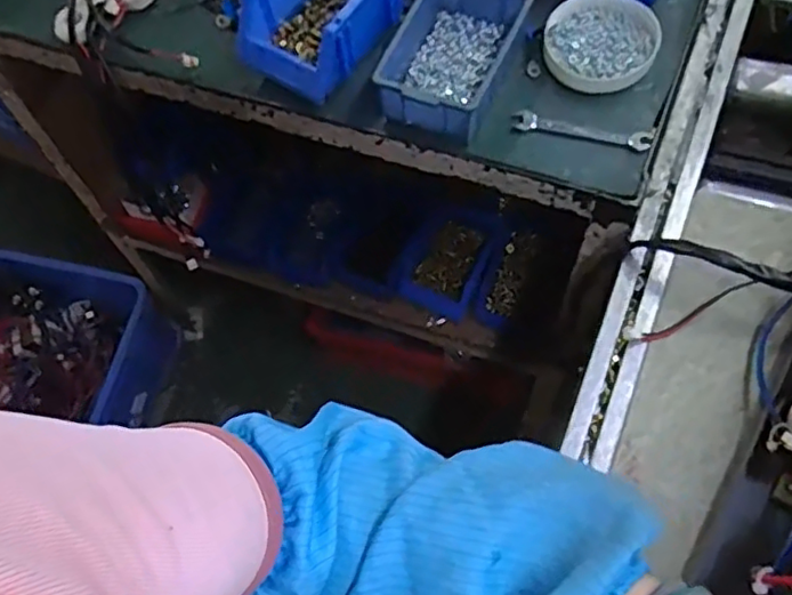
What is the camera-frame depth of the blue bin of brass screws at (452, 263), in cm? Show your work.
Edge pixels: (473, 208), (431, 313)
True size across the line of sight ≈ 16.7 cm
Size in the image = √((473 − 431)² + (313 − 208)²) = 113 px
Focal length ≈ 680 px
Depth = focal length × true size ÷ size in the image = 680 × 16.7 ÷ 113 = 100.5 cm
